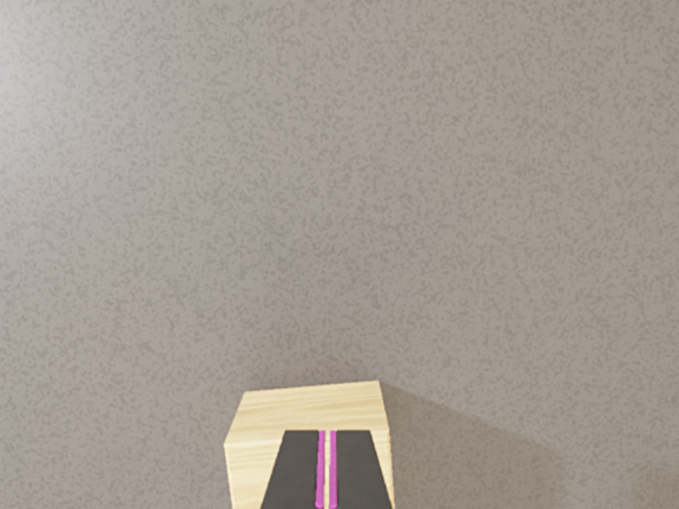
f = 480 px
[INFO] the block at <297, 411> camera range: 178 mm
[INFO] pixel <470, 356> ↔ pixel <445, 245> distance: 48 mm
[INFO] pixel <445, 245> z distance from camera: 190 mm
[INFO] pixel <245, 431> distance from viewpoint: 168 mm
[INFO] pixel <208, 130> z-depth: 181 mm
